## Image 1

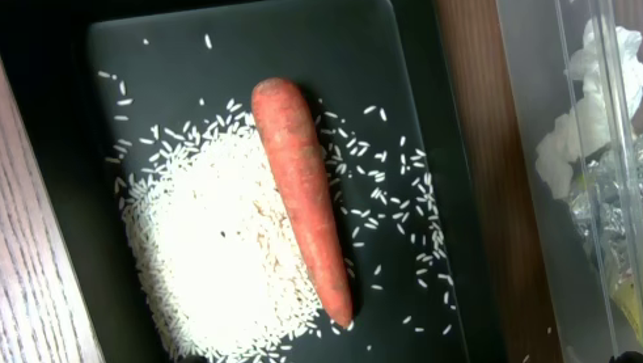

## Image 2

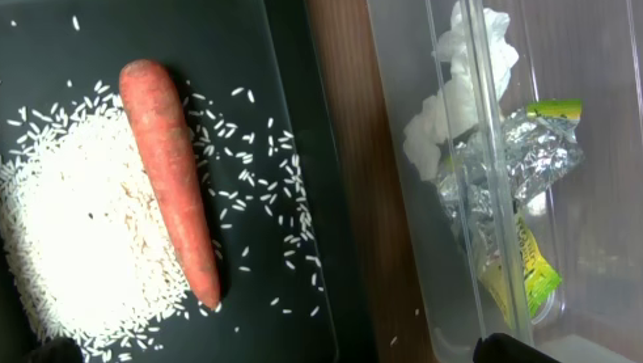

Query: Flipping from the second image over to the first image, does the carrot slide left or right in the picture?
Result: Right.
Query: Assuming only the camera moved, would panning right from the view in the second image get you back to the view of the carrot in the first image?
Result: No.
